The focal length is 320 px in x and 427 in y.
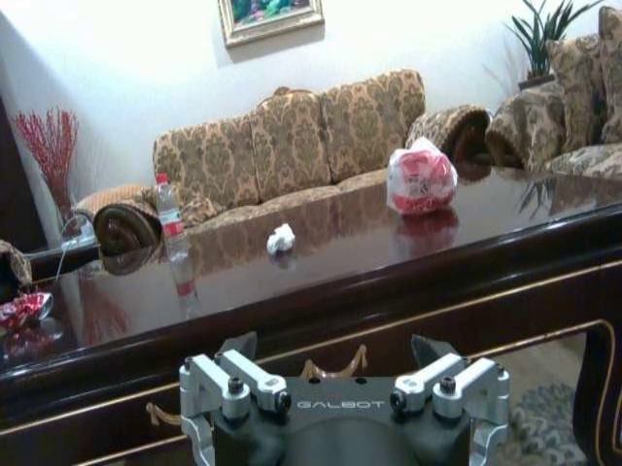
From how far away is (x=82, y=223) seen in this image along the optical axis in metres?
2.192

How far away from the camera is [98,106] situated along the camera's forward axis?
2.463 metres

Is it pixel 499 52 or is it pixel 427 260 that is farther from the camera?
pixel 499 52

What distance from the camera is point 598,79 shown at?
4.001 feet

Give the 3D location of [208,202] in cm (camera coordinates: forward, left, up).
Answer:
(208.4, 70.1, 18.1)

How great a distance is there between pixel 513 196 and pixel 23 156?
10.930 ft

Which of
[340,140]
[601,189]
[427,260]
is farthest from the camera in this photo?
[340,140]

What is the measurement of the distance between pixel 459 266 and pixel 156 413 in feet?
1.959

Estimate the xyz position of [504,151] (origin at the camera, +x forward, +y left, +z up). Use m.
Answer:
(1.515, -0.919, 0.315)

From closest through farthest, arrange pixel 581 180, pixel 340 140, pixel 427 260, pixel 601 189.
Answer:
pixel 427 260
pixel 601 189
pixel 581 180
pixel 340 140

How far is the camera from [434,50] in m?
2.456

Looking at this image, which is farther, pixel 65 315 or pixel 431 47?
pixel 431 47

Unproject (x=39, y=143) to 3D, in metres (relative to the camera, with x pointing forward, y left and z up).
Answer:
(2.285, 2.010, 0.524)

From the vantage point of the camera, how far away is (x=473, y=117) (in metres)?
1.615

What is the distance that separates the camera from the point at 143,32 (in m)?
2.386

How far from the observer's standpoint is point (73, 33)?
2.372m

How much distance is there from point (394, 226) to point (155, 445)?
61.0 cm

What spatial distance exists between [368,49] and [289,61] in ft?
2.047

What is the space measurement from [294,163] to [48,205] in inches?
82.48

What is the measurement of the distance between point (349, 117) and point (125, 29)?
1777 millimetres

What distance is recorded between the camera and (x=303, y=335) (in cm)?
57.7

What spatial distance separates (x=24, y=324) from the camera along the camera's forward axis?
741 mm

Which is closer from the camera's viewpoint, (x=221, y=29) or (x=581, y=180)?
(x=581, y=180)
